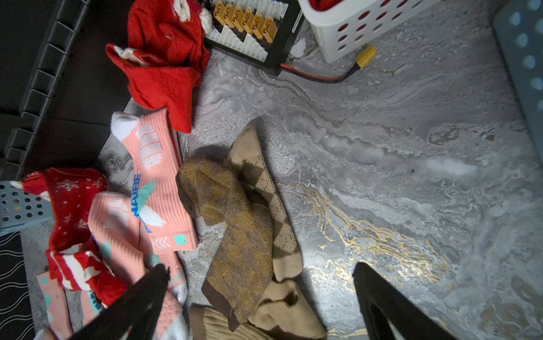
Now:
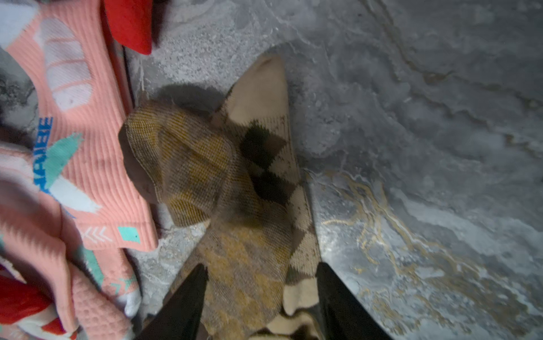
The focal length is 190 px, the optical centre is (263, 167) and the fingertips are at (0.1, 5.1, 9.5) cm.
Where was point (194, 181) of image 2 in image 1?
[214, 196]
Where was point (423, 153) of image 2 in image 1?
[342, 165]
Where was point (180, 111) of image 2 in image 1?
[206, 160]
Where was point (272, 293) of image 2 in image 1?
[264, 264]
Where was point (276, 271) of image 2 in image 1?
[264, 246]
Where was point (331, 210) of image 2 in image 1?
[298, 208]
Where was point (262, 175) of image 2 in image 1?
[253, 190]
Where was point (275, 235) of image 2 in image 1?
[260, 223]
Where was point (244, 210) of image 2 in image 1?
[241, 209]
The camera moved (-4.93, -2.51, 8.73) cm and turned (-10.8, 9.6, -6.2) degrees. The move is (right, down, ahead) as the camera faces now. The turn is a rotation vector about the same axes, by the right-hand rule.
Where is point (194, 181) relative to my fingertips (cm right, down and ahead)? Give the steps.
Same point in image 1: (214, 196)
Lens distortion: small, but non-square pixels can throw off triangulation
Depth ~ 11.5 cm
Right of the camera = (x - centre x) * depth / focal length = (194 - 263) * 11.5 / 190 = -4.2 cm
Down from the camera = (y - centre y) * depth / focal length = (181 - 167) * 11.5 / 190 = 0.8 cm
From the fingertips = (right, down, depth) - fingertips = (-4.2, 0.8, 11.5) - (0.1, 5.1, 9.5) = (-4.3, -4.3, 2.0) cm
Is that point where the fingertips would close? no
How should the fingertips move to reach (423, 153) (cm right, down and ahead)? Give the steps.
Same point in image 1: (342, 165)
Lens distortion: small
Without the rotation = (342, 165) rotated by (10.8, -9.6, 6.2) degrees = (309, 136)
Shift in x = 309 - 423 = -114 px
Pixels from centre = 309 - 263 = 46 px
Depth = (focal length * move right - pixels from centre * move ahead) / shift = (190 * (-4.93) - 46 * 8.73) / (-114) = (-936.7 - 401.58) / (-114) = -1338.28 / (-114) = 11.7 cm
Right of the camera = (x - centre x) * depth / focal length = (423 - 263) * 11.7 / 190 = 9.9 cm
Down from the camera = (y - centre y) * depth / focal length = (153 - 167) * 11.7 / 190 = -0.9 cm
From the fingertips = (right, down, depth) - fingertips = (9.9, -0.9, 11.7) - (0.1, 5.1, 9.5) = (9.8, -6.0, 2.2) cm
Is that point where the fingertips would close? no
